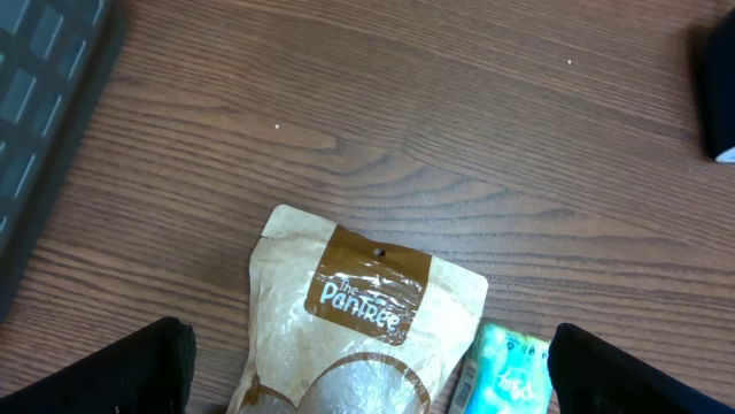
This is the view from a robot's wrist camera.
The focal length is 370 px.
In this photo, does pixel [611, 390] lie less than 4.4 centimeters from the point the shot was taken from? Write 1 for yes and 0 for no. -> 0
what depth is pixel [659, 18] at
Round it. -> 32 centimeters.
How far off is pixel [601, 189] from whoever took this picture? Round it. -> 29 centimeters.
At what distance from the camera does pixel [84, 223] appear? Round it. -> 25 centimeters.
Checking: how far is pixel [242, 362] from my camera right now? Round it. -> 24 centimeters.
Distance from pixel [659, 18] to pixel [84, 223]? Round it. -> 48 centimeters.
